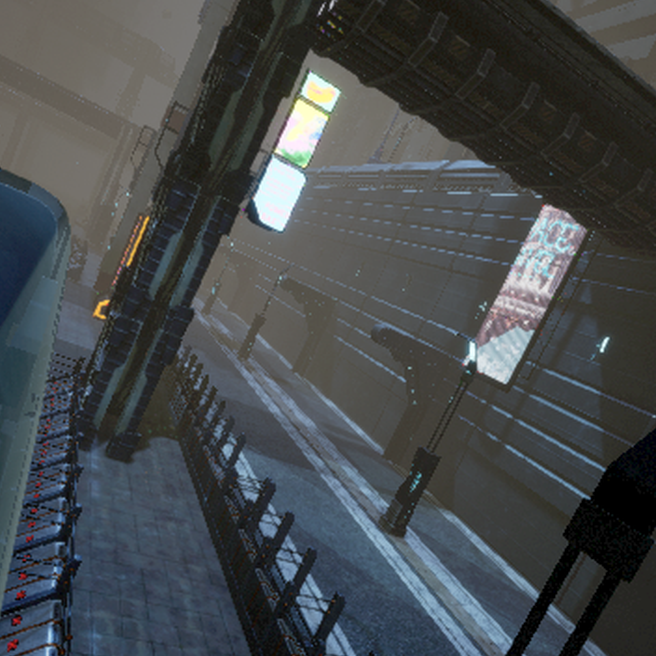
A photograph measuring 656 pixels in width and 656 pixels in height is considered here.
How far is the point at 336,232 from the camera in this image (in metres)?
39.4

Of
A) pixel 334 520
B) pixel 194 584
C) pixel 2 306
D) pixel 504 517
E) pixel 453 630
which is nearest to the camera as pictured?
pixel 2 306

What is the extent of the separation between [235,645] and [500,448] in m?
13.9

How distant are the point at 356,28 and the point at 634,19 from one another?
122 ft

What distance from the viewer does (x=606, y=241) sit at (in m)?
19.1

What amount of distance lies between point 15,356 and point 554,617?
17012mm

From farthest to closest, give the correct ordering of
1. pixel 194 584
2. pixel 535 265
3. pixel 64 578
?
pixel 535 265
pixel 194 584
pixel 64 578

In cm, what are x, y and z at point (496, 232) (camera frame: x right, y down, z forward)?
(678, -383, 2516)

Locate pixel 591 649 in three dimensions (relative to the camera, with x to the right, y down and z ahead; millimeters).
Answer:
(6493, 8017, 14878)

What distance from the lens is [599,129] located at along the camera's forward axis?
1478 cm

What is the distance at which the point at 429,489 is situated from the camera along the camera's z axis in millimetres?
23037

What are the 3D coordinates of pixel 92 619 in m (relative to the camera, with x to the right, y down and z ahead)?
(-3.16, 3.90, 7.54)

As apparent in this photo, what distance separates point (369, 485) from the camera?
19.7 m

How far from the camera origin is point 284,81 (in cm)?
1207

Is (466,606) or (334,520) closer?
(466,606)

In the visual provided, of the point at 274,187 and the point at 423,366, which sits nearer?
the point at 274,187

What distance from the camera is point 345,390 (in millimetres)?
31049

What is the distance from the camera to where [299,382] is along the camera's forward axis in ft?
107

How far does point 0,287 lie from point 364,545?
11411mm

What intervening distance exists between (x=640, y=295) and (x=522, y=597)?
9.31 metres

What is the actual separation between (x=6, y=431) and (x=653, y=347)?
16.8 meters

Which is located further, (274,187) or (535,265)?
(535,265)

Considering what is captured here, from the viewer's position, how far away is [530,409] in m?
20.0
